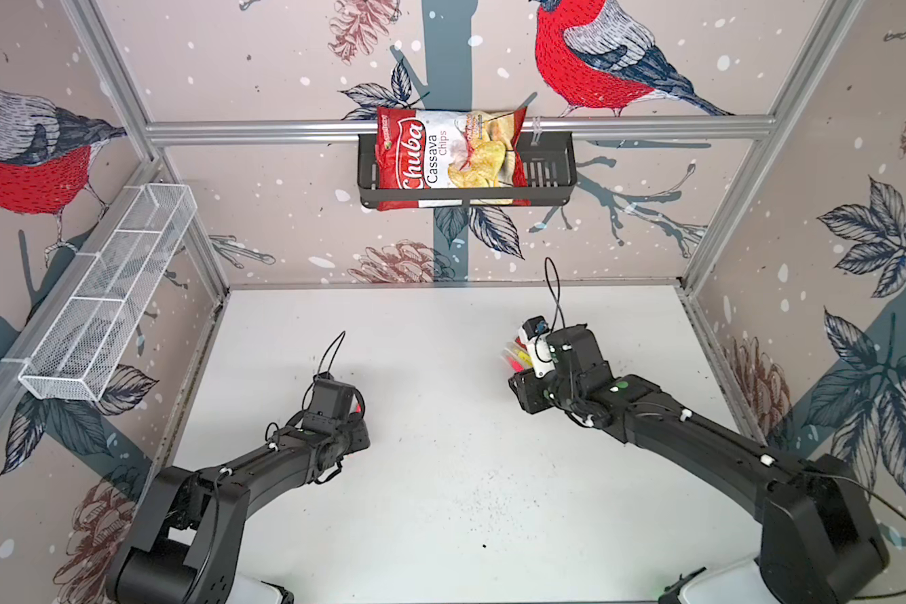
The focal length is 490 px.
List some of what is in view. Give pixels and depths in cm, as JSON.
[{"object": "white wire mesh shelf", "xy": [144, 235], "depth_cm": 89.2}]
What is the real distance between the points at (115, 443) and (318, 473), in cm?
45.4
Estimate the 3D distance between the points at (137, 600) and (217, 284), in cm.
91.4
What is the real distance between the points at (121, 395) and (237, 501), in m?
0.580
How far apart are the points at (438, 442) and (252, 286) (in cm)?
65.8
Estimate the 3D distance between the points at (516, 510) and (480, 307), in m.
0.499
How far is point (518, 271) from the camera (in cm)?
125.4
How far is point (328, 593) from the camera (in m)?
0.801
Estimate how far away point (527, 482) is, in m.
0.908
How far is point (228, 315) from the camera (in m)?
1.194
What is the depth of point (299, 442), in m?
0.658
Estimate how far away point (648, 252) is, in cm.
120.8
